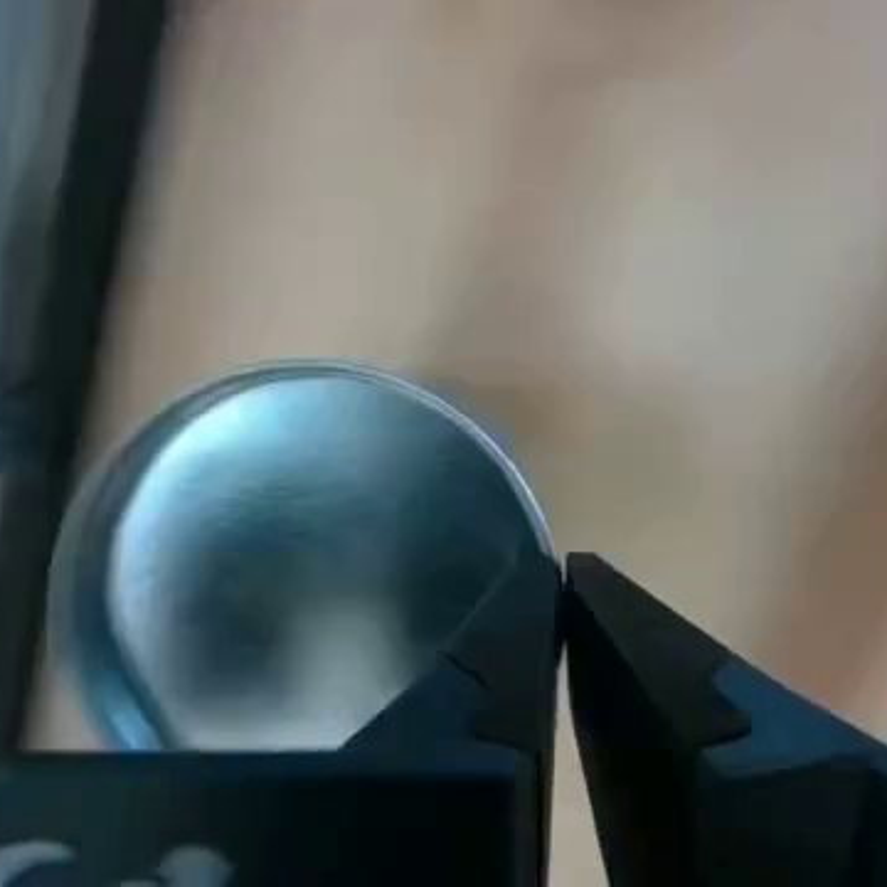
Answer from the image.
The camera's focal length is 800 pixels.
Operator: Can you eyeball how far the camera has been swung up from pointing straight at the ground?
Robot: About 22°.
